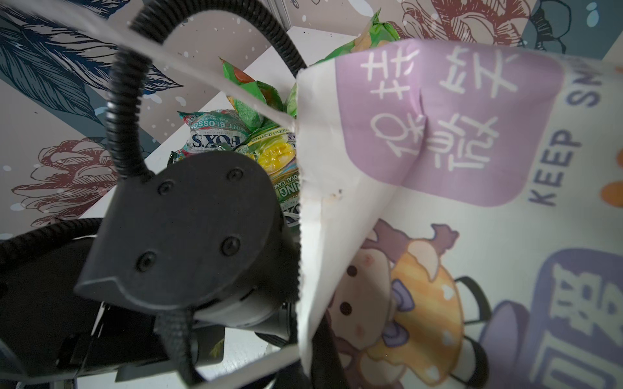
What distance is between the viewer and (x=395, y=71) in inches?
2.99

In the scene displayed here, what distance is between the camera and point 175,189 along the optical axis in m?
0.08

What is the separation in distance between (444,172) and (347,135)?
0.123 ft

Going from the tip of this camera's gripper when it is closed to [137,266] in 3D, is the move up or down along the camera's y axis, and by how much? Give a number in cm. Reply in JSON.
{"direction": "up", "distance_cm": 2.8}

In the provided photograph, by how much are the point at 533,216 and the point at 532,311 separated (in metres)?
0.03

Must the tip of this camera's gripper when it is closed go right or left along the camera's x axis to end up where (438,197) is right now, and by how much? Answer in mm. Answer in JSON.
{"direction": "right", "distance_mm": 50}

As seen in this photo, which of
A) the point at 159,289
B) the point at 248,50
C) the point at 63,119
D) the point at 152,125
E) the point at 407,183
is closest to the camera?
the point at 159,289

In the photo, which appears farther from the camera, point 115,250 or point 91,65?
point 91,65

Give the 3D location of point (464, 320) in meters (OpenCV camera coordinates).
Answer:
(0.054, 0.043, 0.077)

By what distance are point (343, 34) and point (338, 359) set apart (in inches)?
23.34

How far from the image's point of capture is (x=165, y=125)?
57.1 centimetres

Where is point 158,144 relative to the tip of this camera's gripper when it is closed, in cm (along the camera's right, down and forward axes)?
(-40.4, -16.6, 48.5)

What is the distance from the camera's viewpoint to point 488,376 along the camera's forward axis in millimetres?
71

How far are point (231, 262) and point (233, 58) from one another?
677 mm

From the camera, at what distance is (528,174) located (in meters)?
0.07

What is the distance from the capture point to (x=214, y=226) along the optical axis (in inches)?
2.86

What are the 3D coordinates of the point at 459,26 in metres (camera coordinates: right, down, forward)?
(0.235, -0.244, 0.344)

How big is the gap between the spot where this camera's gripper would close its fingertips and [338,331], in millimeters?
15

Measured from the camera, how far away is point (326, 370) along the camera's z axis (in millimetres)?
61

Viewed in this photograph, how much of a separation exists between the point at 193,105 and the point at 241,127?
0.31 m

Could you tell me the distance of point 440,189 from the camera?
0.270ft

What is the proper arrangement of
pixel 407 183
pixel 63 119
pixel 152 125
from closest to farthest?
pixel 407 183 < pixel 63 119 < pixel 152 125

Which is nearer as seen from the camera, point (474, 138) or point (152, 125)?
point (474, 138)

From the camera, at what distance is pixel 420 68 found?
7.2cm

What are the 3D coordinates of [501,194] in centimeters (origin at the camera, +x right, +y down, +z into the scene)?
(6.6, 0.1, 7.5)

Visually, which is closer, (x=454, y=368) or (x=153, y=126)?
(x=454, y=368)

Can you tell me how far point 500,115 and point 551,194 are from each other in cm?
3.0
